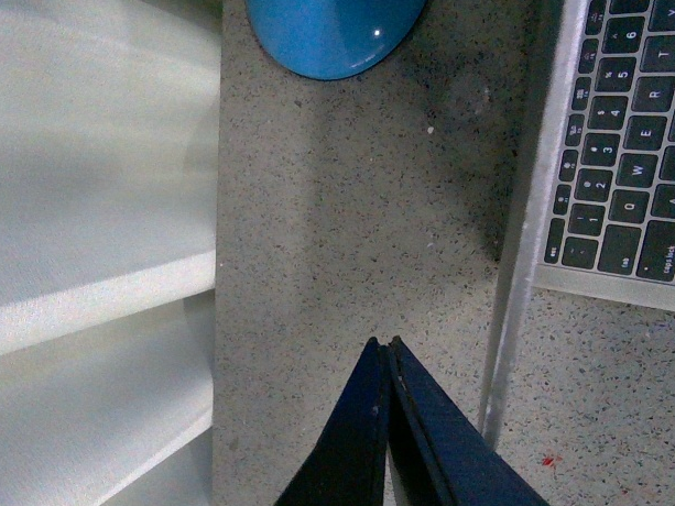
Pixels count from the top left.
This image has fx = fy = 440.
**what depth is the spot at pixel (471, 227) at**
~278 mm

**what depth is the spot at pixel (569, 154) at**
~240 mm

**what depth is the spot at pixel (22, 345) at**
~251 mm

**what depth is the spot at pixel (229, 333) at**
~387 mm

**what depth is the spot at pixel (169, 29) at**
~308 mm

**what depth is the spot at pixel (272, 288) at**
~358 mm

